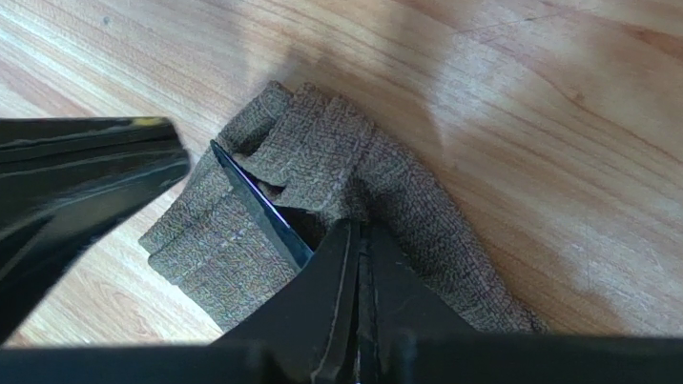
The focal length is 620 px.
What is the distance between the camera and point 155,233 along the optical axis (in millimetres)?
178

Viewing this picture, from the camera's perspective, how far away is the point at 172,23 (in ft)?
0.523

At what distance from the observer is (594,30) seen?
101 mm

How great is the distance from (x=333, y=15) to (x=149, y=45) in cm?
6.5

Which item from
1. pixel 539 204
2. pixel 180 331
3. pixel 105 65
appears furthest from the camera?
pixel 180 331

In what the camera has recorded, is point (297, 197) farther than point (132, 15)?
No

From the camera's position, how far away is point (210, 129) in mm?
174

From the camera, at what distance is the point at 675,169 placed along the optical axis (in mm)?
106

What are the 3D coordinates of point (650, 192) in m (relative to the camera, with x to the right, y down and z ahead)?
(0.057, 0.000, 0.111)

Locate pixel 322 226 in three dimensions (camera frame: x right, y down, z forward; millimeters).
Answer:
(-4, 8, 145)

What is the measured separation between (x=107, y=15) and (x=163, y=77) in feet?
0.078

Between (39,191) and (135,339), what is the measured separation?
20.0 centimetres

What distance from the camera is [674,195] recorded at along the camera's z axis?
0.109m

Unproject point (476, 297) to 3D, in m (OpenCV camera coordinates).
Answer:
(0.030, 0.024, 0.138)

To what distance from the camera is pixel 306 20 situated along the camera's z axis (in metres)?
0.134

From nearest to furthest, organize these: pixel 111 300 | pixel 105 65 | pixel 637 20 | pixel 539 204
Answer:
1. pixel 637 20
2. pixel 539 204
3. pixel 105 65
4. pixel 111 300

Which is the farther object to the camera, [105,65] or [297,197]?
[105,65]

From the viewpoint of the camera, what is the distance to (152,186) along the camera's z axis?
0.134 metres

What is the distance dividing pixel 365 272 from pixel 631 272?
5.6cm

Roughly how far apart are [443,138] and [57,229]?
78 mm

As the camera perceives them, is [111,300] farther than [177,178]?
Yes

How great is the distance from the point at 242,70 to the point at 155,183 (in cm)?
3.8

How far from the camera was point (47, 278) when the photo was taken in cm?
13.3
